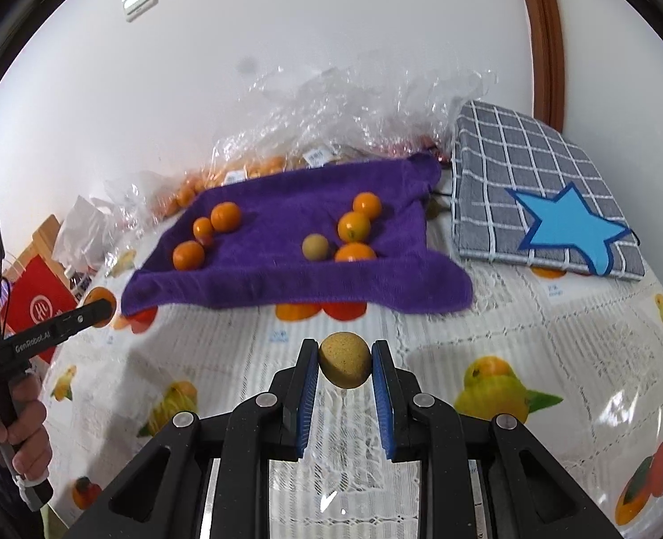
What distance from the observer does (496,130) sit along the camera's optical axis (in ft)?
1.04

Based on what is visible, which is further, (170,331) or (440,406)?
(170,331)

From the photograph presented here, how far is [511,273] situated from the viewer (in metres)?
0.21

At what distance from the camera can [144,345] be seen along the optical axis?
0.25 m

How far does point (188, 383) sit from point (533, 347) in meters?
0.28

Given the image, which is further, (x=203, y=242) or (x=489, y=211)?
(x=203, y=242)

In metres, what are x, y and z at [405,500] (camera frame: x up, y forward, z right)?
(-0.133, 0.112, 0.041)

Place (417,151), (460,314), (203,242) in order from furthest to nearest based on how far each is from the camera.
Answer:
(417,151), (203,242), (460,314)

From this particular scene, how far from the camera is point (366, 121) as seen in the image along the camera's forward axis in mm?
396

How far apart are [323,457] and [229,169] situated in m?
0.48

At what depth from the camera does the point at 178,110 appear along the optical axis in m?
0.46

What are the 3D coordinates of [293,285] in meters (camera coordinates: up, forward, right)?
(-0.014, 0.233, -0.032)

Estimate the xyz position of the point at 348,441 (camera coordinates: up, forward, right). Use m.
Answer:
(-0.109, 0.149, 0.010)

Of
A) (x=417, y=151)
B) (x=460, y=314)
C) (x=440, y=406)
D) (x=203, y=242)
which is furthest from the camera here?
(x=417, y=151)

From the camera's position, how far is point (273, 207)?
15.12 inches

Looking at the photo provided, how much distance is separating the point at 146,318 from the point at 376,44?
57.7cm

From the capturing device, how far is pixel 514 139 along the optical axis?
30.2 cm

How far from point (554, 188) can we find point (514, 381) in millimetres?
259

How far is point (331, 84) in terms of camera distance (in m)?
0.41

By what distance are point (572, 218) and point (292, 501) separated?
1.195 ft

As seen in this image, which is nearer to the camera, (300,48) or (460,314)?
(460,314)

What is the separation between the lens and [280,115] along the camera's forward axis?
44.3 cm

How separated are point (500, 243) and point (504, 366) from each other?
11.3cm
